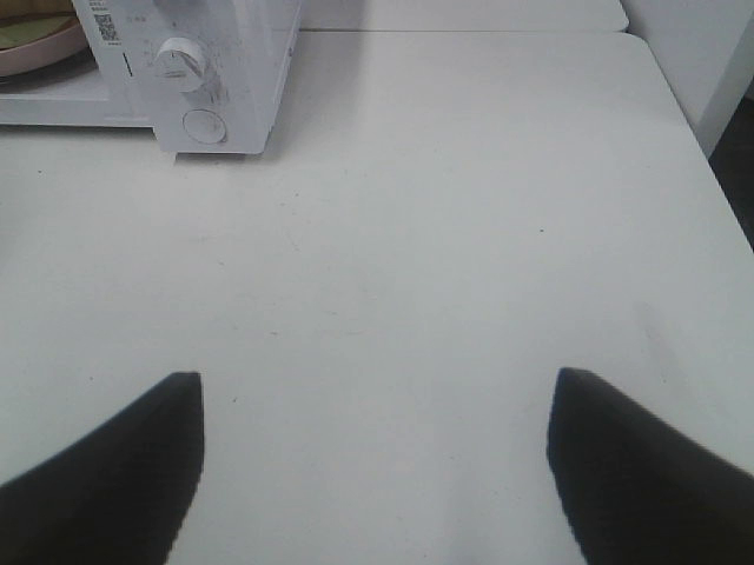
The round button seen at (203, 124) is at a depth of 50.0 centimeters.
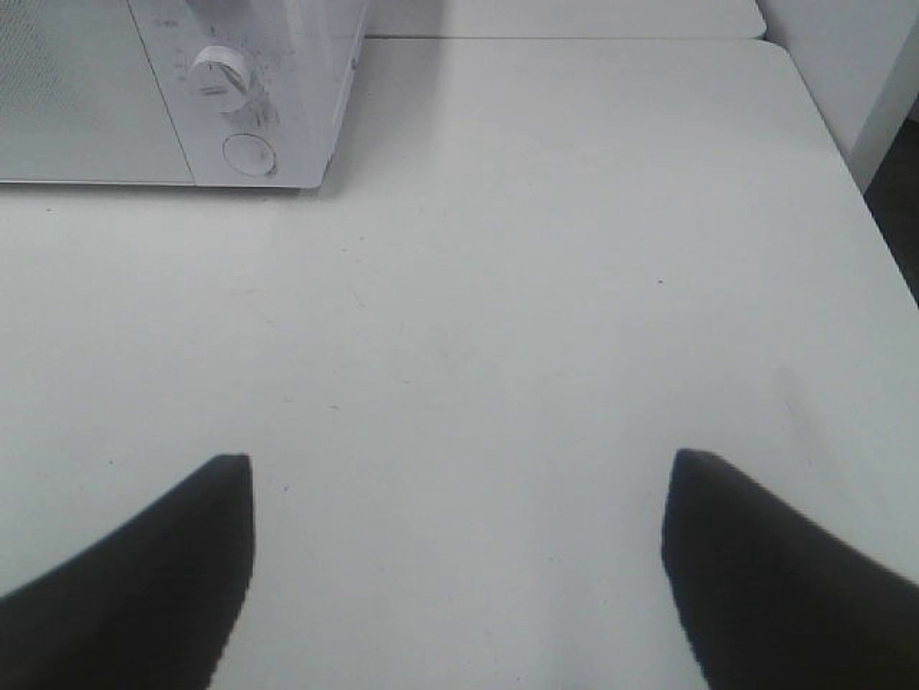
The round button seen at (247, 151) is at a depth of 50.0 centimeters.
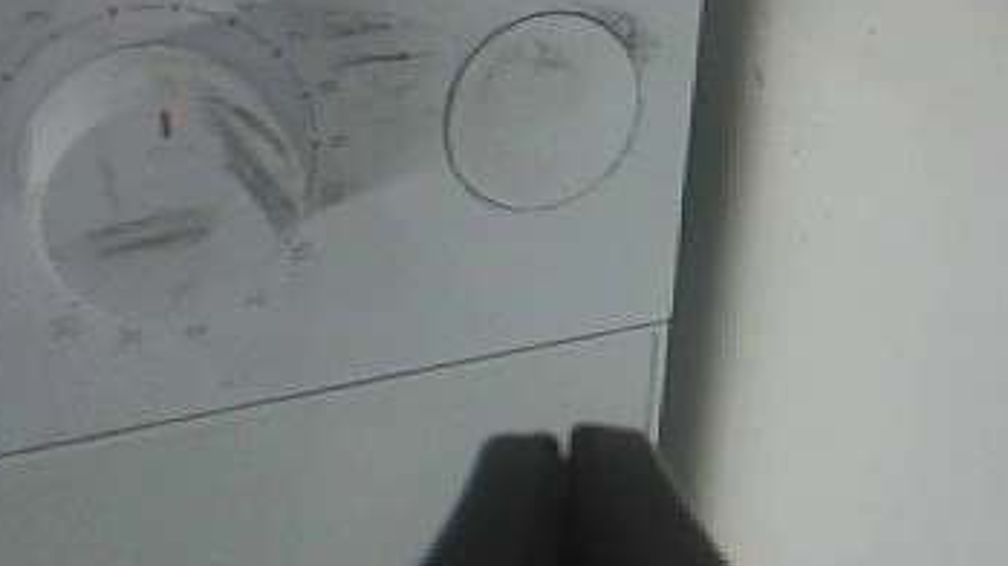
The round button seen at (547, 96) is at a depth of 23.5 centimeters.
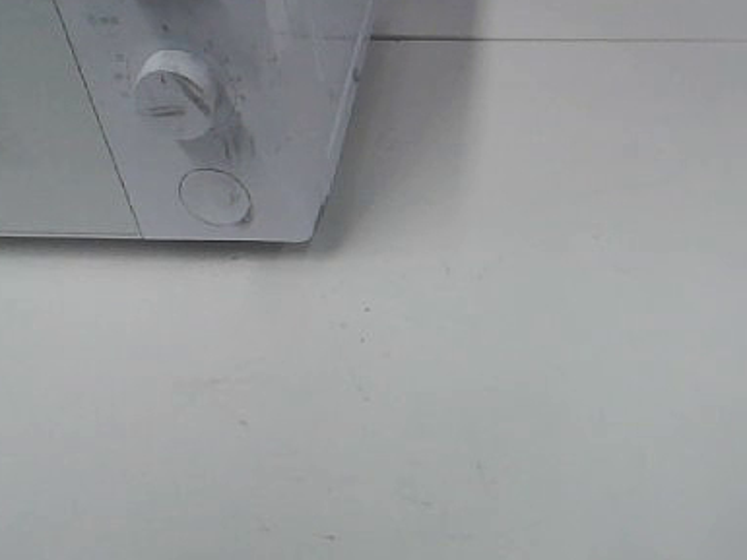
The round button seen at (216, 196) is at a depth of 50.1 centimeters.
